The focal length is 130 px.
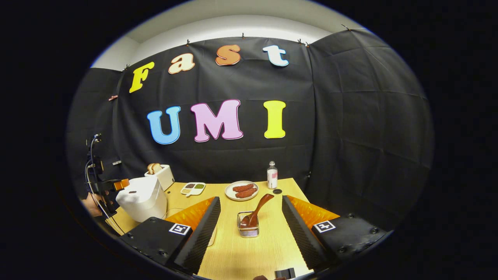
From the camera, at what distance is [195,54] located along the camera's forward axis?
698mm

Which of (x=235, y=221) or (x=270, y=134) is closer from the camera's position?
(x=235, y=221)

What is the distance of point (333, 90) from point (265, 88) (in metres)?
0.522

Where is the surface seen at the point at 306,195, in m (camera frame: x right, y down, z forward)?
(0.534, 0.558, 0.971)

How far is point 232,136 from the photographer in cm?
86.8

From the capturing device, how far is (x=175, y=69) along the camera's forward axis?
2.342 ft

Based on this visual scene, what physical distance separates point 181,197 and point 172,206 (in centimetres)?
10.9

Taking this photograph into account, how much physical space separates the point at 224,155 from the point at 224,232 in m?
0.605

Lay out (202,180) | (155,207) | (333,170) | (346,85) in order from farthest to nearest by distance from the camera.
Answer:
(202,180) > (333,170) > (346,85) > (155,207)

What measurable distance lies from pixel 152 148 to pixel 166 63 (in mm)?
851

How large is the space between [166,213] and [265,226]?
1.679ft

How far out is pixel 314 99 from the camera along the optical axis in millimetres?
863

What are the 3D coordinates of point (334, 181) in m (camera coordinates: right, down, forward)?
(0.623, 0.319, 0.710)

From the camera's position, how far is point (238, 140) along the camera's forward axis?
878 millimetres

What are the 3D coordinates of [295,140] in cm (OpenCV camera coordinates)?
(35.2, -1.9, 91.1)

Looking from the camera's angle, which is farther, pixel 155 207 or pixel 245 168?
pixel 245 168

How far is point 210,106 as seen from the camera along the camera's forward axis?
0.813 meters

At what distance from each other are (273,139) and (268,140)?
0.041 meters

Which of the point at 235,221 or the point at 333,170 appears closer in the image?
the point at 235,221

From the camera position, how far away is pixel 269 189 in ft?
2.294

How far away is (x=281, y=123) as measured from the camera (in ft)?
2.882

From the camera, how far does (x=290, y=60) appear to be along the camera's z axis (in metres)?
0.790

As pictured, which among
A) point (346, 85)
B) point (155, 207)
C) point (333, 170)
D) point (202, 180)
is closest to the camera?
point (155, 207)
